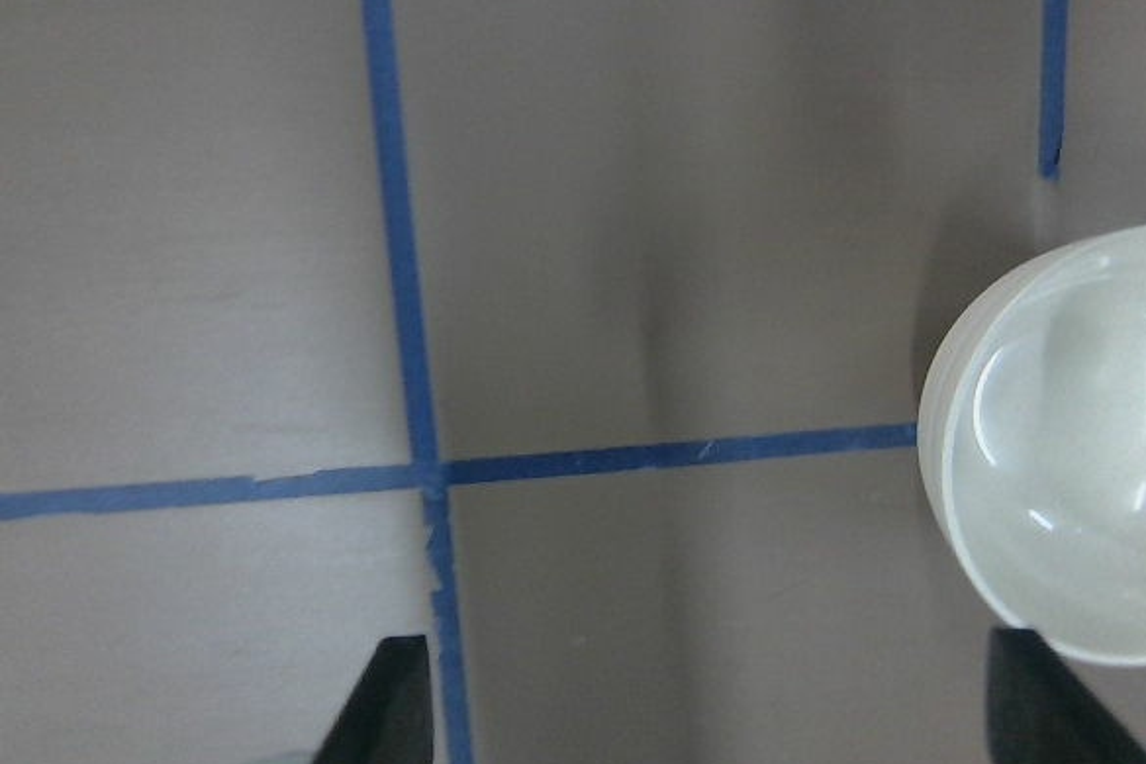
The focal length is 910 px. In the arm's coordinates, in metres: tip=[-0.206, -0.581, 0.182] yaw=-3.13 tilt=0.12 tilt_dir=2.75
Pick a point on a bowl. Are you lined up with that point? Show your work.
Bowl: pixel (1086, 410)
Where the gripper would land: (610, 401)
Gap right in the picture: about 0.189 m
Gap up in the picture: about -0.009 m
Picture right, in the arm's axes = (cos(yaw), sin(yaw)) = (cos(-3.13), sin(-3.13)) = (-1.000, -0.012)
Picture up, in the arm's axes = (-sin(yaw), cos(yaw)) = (0.012, -1.000)
Move = gap right * picture right + gap up * picture up = 0.189 * (-1.000, -0.012) + (-0.009) * (0.012, -1.000) = (-0.189, 0.007) m
New position = tip + move = (-0.206, -0.581) + (-0.189, 0.007) = (-0.395, -0.574) m
Length of the move = sqrt((-0.189)^2 + 0.007^2) = 0.189 m
Lined up (within 0.02 m)? 0.189 >= 0.02, so no
